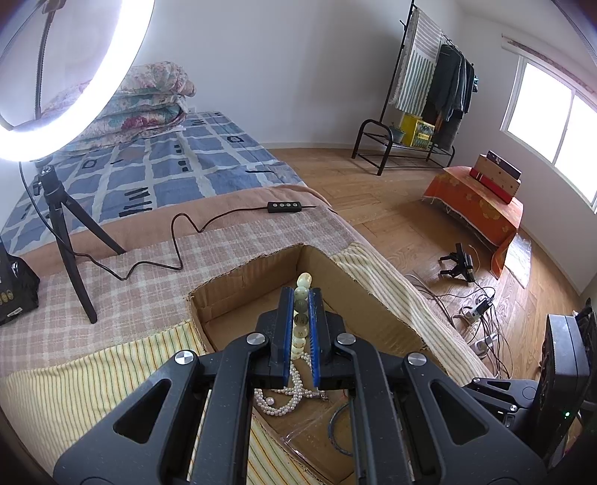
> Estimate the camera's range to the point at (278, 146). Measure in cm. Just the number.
166.9
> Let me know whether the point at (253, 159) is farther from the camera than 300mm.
Yes.
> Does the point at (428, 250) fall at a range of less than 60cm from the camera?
No.
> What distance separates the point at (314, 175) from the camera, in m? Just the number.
1.399
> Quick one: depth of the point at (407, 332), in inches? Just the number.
8.6
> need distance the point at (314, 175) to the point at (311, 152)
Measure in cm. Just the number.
45.0
